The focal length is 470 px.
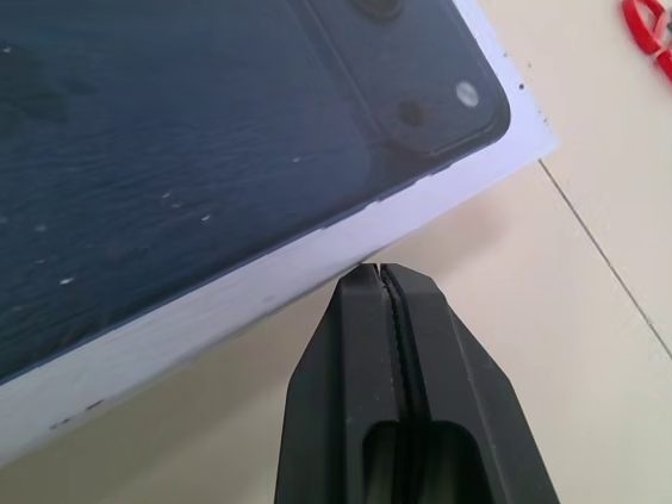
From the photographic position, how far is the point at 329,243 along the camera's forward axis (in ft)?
0.302

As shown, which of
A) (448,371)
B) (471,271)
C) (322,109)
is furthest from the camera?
(471,271)

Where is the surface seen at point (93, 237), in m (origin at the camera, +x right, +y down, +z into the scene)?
(-0.040, -0.002, 0.077)

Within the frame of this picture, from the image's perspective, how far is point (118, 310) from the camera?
0.249 feet

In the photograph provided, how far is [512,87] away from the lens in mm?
136

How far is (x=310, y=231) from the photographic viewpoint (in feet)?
0.300

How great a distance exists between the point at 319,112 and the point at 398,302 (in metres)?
0.048

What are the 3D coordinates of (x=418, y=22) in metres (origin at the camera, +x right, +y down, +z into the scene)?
(0.022, -0.062, 0.126)

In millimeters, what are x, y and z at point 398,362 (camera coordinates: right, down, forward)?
(9, 16, 69)

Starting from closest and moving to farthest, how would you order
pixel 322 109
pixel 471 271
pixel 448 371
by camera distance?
pixel 448 371, pixel 322 109, pixel 471 271

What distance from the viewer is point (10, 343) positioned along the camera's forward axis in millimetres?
69

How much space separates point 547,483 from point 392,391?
0.069ft

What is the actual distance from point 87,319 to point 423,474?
55 millimetres

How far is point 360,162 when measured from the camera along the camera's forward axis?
0.336 ft

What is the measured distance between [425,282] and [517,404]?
29 mm

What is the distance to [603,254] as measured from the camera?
0.227 meters

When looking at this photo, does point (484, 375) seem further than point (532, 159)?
No

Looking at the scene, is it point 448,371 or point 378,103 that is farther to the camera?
point 378,103

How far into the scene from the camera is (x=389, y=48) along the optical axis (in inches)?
4.72

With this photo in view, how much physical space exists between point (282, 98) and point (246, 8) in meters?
0.023

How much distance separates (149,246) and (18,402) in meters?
0.030

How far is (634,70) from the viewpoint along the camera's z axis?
1.102ft

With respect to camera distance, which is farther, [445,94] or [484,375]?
[445,94]
